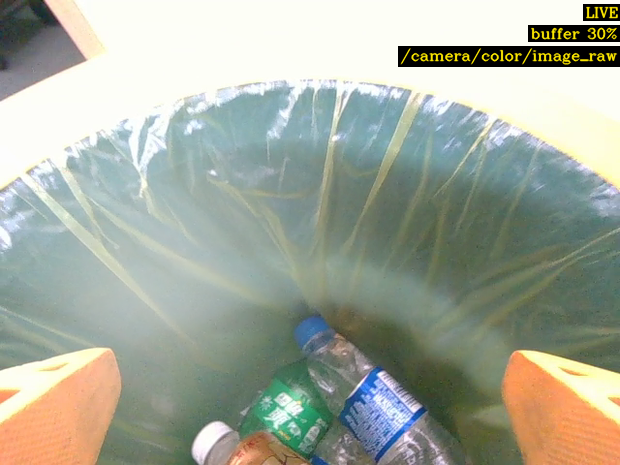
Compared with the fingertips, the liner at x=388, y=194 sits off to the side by 3.4 cm to the right.
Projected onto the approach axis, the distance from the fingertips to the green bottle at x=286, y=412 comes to 13.3 cm.
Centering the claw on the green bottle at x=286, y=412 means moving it 1.9 cm to the left and 18.9 cm down.
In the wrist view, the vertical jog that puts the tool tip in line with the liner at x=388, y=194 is 1.0 cm up.
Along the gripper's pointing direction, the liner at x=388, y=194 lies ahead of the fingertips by 9.2 cm.
